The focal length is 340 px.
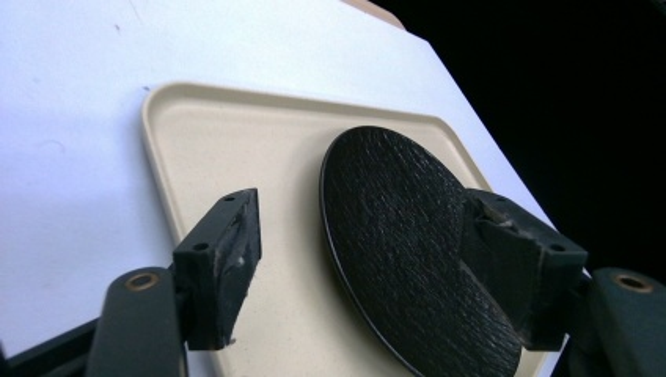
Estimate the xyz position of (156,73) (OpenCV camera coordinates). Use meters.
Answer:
(-0.107, -0.070, 0.205)

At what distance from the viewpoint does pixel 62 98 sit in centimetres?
16.1

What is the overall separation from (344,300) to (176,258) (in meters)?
0.153

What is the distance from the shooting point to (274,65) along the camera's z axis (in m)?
0.291

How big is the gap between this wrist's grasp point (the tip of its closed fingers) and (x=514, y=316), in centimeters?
5.3

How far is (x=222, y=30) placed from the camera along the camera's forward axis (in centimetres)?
27.0

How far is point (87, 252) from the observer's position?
0.136m

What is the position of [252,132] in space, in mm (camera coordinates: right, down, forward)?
(-54, -37, 228)

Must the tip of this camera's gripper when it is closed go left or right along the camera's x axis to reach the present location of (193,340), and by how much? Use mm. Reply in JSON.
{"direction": "left", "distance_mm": 39}

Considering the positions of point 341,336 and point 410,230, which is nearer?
point 341,336

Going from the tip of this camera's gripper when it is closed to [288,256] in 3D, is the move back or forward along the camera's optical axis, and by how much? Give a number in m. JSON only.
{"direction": "forward", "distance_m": 0.082}

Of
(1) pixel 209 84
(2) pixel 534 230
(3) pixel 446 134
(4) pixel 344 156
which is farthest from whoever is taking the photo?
(3) pixel 446 134

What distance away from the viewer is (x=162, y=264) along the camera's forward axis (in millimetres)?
151

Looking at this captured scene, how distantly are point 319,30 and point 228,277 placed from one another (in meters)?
0.368

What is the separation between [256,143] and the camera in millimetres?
226

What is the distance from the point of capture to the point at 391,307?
0.663 feet

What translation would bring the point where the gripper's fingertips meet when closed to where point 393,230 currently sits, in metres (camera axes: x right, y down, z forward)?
(0.035, 0.023, 0.138)

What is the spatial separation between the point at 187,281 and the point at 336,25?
16.59 inches

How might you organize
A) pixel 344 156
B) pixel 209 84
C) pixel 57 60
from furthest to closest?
pixel 344 156
pixel 209 84
pixel 57 60

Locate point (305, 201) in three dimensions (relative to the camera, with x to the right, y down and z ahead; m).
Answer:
(-0.019, 0.009, 0.228)

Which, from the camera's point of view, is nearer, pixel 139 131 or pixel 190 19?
pixel 139 131

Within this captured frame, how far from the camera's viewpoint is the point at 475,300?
26.5 cm

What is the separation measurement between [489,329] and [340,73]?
27.5 cm

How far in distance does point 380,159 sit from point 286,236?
0.376ft

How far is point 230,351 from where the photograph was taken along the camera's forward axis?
149 mm

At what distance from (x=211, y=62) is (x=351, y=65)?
0.623 ft

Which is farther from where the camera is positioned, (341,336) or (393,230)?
(393,230)
